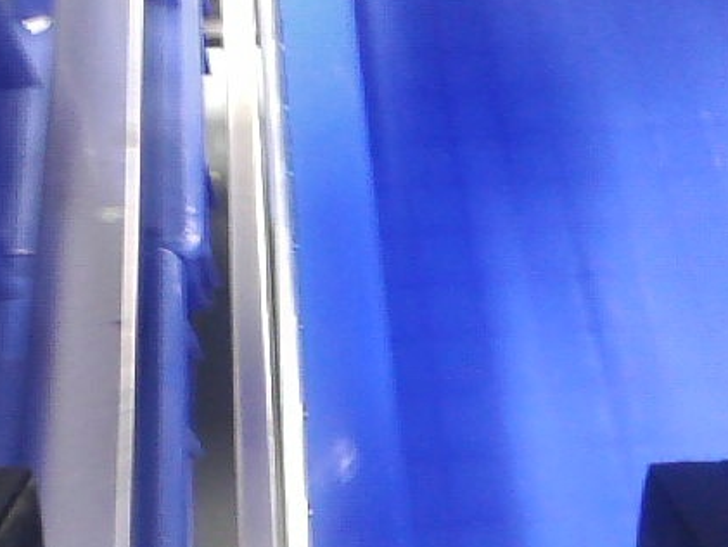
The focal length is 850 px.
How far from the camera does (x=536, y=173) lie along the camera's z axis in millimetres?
328

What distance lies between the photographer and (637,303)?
1.008ft

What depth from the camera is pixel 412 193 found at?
0.32 m

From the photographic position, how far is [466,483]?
11.00 inches

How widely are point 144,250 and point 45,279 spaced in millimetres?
33

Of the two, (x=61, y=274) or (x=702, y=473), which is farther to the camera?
(x=61, y=274)

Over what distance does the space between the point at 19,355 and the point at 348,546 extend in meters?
0.17

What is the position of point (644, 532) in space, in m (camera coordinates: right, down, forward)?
(0.036, 0.034, 0.110)

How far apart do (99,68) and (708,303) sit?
0.24 meters

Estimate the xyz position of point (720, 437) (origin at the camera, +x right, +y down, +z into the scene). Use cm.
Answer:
(12.0, 5.5, 28.9)

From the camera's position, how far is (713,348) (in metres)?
0.30

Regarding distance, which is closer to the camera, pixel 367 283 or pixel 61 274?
pixel 367 283

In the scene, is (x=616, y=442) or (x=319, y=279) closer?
(x=319, y=279)

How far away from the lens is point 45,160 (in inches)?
11.23

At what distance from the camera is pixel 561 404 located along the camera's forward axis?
290 millimetres

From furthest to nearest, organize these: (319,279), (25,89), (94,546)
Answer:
1. (25,89)
2. (94,546)
3. (319,279)

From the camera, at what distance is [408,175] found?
32.7 centimetres

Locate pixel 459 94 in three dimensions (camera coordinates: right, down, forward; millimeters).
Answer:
(38, -73, 342)

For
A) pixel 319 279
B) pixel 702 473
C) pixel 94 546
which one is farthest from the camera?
pixel 94 546

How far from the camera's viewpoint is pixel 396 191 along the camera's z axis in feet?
1.06

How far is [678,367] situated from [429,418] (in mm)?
90

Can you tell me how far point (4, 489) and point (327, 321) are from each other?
71 mm

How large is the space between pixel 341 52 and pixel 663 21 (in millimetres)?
229
